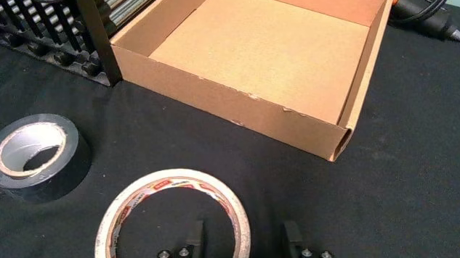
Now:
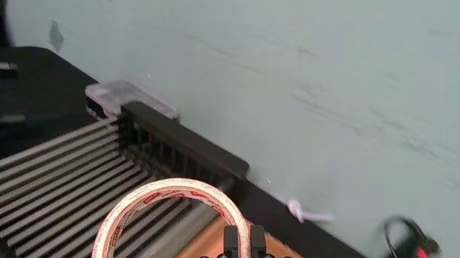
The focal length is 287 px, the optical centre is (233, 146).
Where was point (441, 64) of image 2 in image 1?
out of view
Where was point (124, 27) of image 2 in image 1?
out of view
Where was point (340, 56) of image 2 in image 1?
out of view
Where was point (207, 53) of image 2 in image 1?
out of view
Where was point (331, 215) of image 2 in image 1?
out of view
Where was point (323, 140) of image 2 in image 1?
out of view
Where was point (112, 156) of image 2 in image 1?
out of view
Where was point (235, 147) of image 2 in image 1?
out of view
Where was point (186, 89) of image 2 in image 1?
out of view
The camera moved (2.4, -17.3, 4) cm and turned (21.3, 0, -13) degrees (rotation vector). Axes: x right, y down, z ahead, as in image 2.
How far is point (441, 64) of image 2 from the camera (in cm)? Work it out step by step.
Match in image 1: out of view, so can't triangulate
Depth by eye ≈ 26.6 cm
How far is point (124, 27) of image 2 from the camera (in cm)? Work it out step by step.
Match in image 1: out of view, so can't triangulate
Depth by eye ≈ 52.2 cm
